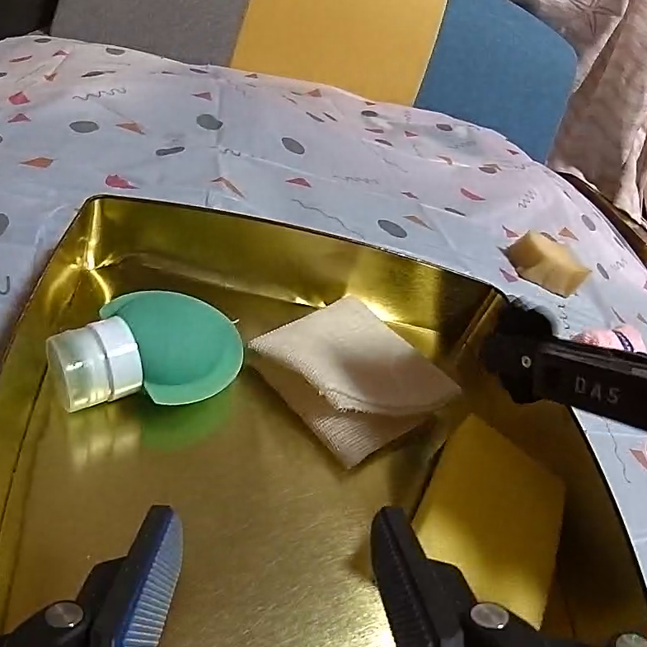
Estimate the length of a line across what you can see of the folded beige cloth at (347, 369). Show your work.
Physical size ≈ 8.3 cm
Endpoints: (299, 318), (407, 432)
Size in the image = sqrt((407 - 299)^2 + (432 - 318)^2) = 157 px
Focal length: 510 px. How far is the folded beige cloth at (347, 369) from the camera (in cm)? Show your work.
Depth = focal length * physical size / size in the image = 510 * 8.3 / 157 = 27.0 cm
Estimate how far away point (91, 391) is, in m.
0.201
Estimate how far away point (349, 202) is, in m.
0.473
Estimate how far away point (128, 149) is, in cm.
41.8
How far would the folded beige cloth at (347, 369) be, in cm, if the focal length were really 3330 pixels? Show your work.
Depth = focal length * physical size / size in the image = 3330 * 8.3 / 157 = 176.0 cm
